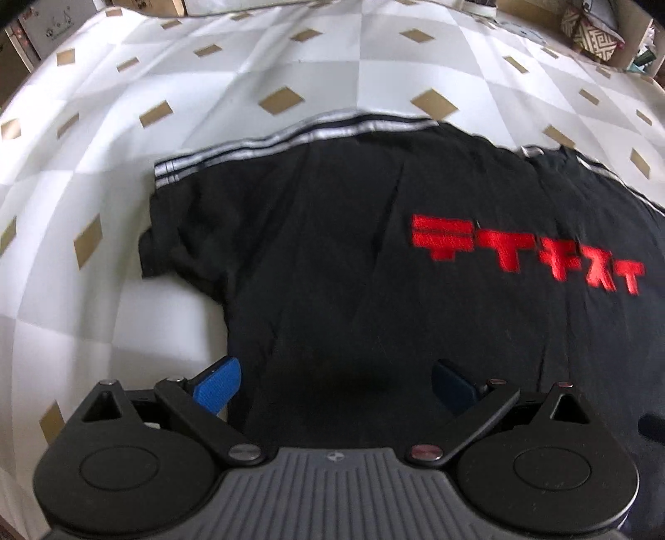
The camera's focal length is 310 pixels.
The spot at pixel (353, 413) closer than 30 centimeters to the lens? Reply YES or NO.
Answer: YES
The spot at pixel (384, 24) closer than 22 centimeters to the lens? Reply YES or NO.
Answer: NO
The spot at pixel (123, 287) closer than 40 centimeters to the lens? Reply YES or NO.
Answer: YES
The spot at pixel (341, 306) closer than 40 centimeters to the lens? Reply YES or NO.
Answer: YES
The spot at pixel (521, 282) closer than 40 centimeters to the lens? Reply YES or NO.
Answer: YES
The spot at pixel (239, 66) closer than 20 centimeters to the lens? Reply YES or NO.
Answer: NO
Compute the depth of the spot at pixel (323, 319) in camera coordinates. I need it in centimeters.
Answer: 17.5 centimeters
